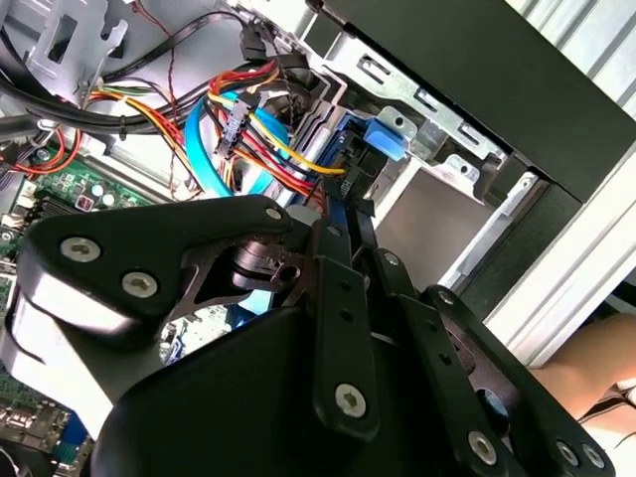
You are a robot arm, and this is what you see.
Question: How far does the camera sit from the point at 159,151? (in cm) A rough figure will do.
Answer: approximately 30 centimeters

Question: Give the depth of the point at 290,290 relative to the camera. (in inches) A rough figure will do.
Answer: approximately 4 inches

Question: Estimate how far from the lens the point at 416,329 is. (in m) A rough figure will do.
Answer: approximately 0.09 meters

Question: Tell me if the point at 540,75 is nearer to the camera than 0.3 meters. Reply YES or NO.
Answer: YES

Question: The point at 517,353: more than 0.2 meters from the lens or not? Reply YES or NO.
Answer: YES

